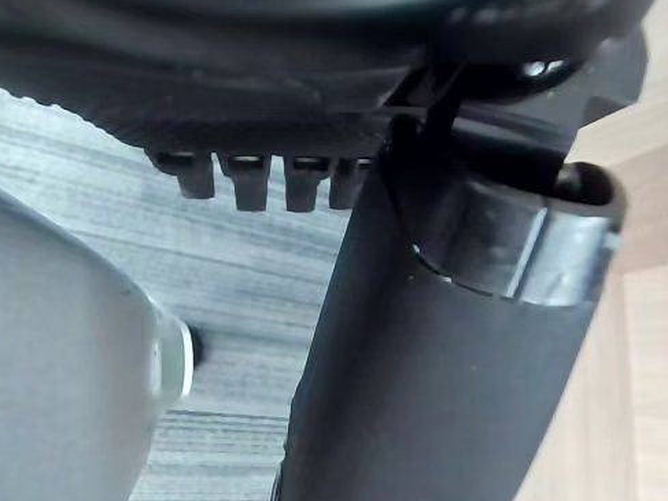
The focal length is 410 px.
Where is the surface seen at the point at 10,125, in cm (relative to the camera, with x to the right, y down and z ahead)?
(-37.4, -14.4, 45.4)

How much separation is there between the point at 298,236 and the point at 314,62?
0.531 m

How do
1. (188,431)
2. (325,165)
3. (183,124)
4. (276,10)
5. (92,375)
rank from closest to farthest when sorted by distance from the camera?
1. (276,10)
2. (183,124)
3. (92,375)
4. (325,165)
5. (188,431)

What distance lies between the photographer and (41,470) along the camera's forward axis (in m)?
0.077

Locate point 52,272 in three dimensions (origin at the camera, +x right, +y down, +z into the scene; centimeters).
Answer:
(-5.9, 0.5, 8.2)

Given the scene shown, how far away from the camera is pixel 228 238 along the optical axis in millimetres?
530

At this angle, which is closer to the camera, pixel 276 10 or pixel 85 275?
pixel 276 10

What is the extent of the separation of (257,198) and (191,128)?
0.082 metres

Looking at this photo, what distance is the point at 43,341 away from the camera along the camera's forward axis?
3.03 inches

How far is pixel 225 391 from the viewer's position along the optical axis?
0.487 m

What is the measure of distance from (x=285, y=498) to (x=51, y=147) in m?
0.544

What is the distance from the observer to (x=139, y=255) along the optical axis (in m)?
0.479

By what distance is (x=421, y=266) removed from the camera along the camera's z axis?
42mm

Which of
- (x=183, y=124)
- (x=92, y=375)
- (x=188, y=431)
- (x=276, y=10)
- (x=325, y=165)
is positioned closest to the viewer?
(x=276, y=10)

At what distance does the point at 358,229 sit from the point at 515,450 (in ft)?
0.105

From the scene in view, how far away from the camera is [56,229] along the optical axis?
3.79 inches

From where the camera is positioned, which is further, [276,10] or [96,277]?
[96,277]

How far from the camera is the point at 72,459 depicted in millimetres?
84

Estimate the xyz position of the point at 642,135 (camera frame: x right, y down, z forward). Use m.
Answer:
(0.281, -0.104, 0.392)

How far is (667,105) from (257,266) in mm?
447

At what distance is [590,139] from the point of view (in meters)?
0.413

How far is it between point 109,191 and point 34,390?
471 millimetres

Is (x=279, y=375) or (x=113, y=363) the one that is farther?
(x=279, y=375)
